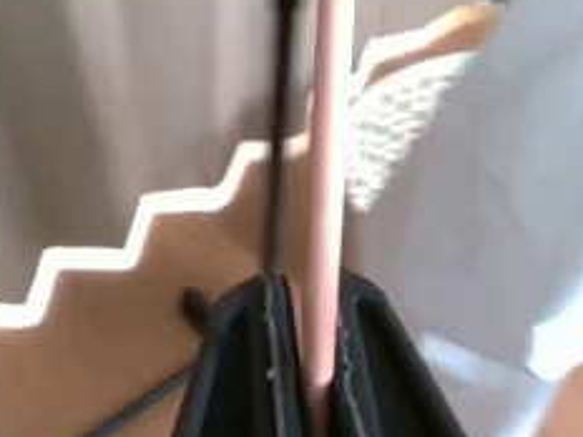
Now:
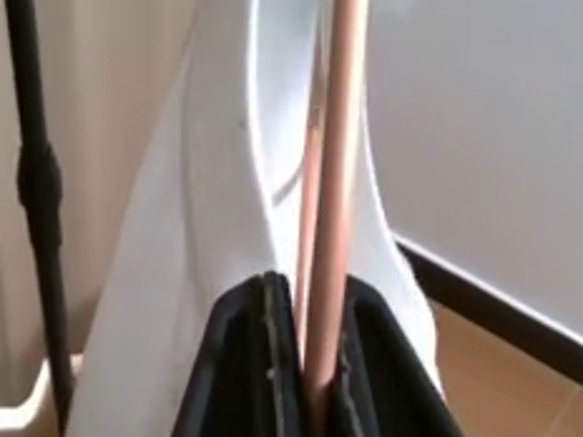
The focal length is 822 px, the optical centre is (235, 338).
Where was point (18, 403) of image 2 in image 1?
[214, 184]
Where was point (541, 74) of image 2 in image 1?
out of view
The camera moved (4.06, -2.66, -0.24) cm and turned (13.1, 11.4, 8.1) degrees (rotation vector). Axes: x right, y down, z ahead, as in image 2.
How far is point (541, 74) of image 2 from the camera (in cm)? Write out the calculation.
In image 1: out of view, so can't triangulate
Depth by eye ≈ 127.5 cm
